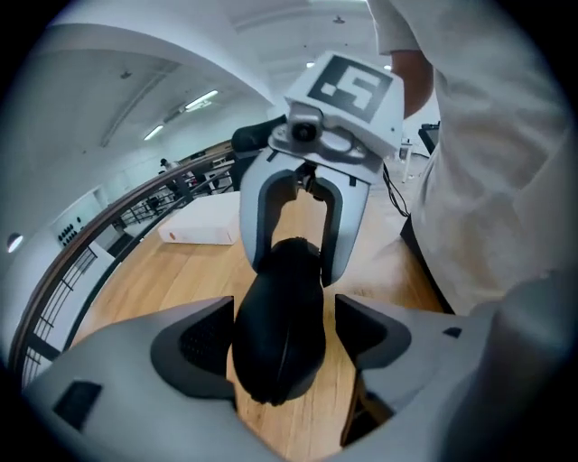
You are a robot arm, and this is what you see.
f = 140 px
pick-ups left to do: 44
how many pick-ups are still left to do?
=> 44 pick-ups
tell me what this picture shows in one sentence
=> a fisheye view of a white and grey gripper with a square black-and-white marker on it, holding a black rounded object above a wooden surface, with a person in a light shirt on the right and a railing on the left.
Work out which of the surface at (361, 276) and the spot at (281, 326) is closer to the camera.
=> spot at (281, 326)
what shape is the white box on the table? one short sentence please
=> it's a flat rectangular box.
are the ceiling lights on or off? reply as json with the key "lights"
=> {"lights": "on"}
